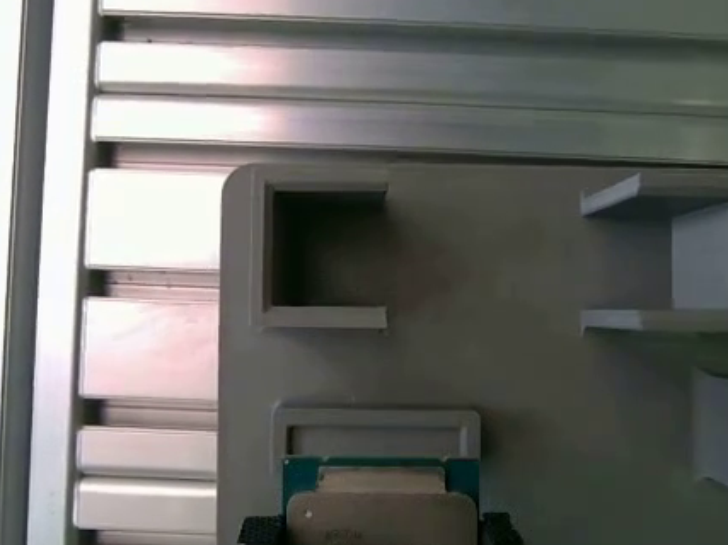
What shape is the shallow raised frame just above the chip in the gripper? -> It is a rectangle with slightly rounded corners.
What's the distance to the spot at pixel (45, 114) from the camera position in inches? Roughly is fine. -> Around 8 inches.
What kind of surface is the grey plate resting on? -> A slotted silver metal surface
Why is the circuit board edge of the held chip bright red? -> It isn't red; the visible board edge of the chip is blue-green.
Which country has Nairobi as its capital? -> Kenya
How far away from the viewer does the spot at pixel (355, 493) sit in inches? Roughly is fine. -> About 6 inches from the camera.
From where this photo was taken, how far away is the grey fixture tray at (565, 426) in inches? Roughly is fine. -> 8 inches from the camera.
